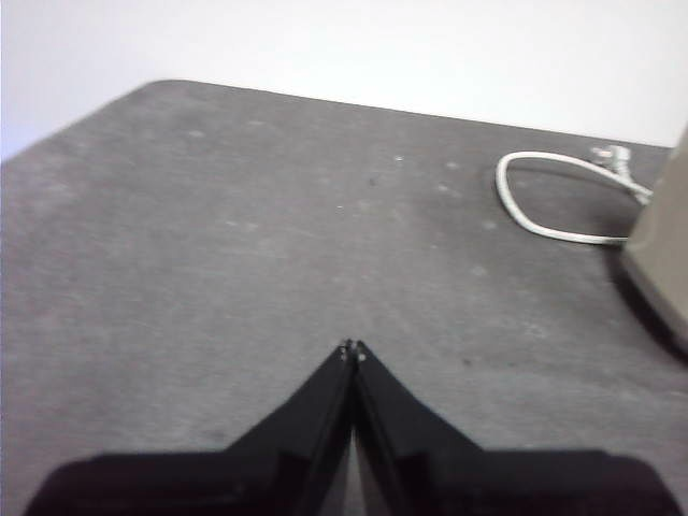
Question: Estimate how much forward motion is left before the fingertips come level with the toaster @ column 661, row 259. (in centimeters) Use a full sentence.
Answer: The forward offset of the toaster @ column 661, row 259 from the gripper's fingertips along the approach axis is 21.0 centimeters.

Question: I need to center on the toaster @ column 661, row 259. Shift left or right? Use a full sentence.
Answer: Measured against the claw, the toaster @ column 661, row 259 lies right.

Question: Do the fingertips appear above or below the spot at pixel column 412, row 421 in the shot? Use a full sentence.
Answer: The fingertips appear above the spot at pixel column 412, row 421 in the shot.

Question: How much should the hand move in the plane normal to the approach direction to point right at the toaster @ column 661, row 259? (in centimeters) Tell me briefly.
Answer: Move the gripper 21.9 centimeters right and 5.0 centimeters down.

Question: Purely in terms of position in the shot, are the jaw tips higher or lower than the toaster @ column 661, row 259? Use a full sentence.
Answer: The jaw tips are lower in the shot.

